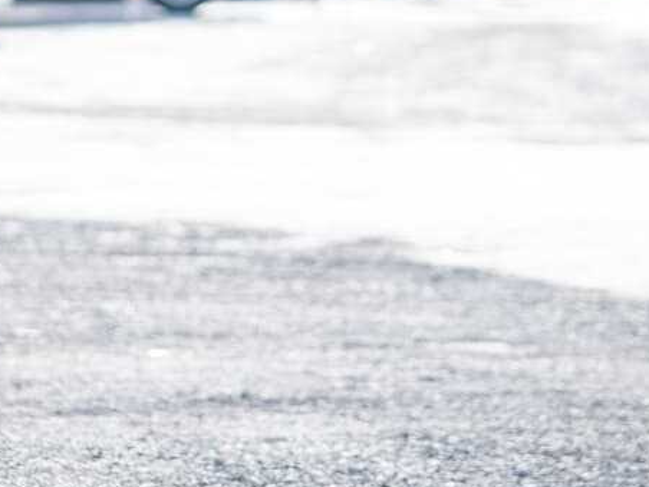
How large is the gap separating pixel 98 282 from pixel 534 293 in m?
1.73

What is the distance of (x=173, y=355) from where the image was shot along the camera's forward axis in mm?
8039

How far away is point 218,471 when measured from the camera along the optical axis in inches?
250

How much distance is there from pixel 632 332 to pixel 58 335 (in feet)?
6.81

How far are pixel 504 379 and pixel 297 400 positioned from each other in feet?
2.53

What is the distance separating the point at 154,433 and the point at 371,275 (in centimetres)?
338

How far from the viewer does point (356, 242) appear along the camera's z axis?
36.3 feet

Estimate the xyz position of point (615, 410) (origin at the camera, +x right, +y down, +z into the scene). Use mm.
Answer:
(870, 498, 7354)

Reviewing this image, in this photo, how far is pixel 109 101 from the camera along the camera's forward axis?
18.0 metres

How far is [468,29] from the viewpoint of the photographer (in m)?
27.3

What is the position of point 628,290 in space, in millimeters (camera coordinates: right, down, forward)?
(1218, 189, 9838)

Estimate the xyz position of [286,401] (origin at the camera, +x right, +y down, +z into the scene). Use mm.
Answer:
(-115, 475, 7328)

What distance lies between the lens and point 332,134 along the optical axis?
16.0 m

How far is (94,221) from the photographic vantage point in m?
11.4

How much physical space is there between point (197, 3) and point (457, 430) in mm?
24116

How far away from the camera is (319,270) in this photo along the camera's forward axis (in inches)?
400

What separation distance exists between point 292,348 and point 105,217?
345 centimetres

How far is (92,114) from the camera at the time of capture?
16899 mm
